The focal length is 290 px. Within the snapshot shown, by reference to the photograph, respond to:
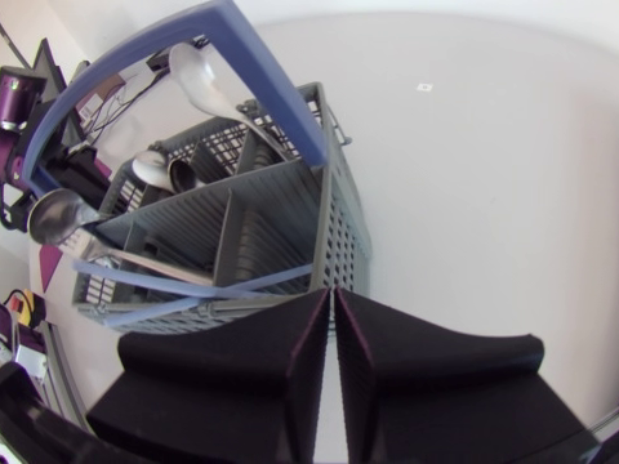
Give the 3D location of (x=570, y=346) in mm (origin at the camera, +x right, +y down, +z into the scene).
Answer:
(183, 87, 135)

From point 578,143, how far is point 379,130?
0.227 m

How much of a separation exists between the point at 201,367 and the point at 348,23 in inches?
25.32

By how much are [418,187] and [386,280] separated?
0.300 ft

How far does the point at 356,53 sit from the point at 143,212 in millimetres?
400

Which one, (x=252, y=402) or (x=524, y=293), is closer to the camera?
(x=252, y=402)

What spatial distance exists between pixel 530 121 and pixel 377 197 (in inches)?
7.71

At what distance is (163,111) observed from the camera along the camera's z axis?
0.605 metres

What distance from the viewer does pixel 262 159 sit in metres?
0.201

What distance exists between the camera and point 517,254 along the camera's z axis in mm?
186

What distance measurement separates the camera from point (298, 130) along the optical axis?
13.1 centimetres

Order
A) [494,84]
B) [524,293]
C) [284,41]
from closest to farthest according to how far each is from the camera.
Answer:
1. [524,293]
2. [494,84]
3. [284,41]

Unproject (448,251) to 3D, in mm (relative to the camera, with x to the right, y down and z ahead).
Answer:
(108, 17, 212)

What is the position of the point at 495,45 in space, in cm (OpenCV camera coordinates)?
(27.7, -28.2, 31.0)

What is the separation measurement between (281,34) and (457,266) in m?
0.650

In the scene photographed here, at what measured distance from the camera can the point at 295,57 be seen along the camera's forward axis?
0.474 m

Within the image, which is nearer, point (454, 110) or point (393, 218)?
point (393, 218)

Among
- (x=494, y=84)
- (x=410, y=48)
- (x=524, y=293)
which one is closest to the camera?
(x=524, y=293)

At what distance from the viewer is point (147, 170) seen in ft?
0.711

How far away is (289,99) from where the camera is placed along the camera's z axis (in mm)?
122

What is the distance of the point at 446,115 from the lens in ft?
0.911

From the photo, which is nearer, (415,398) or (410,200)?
(415,398)

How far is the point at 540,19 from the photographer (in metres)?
0.285
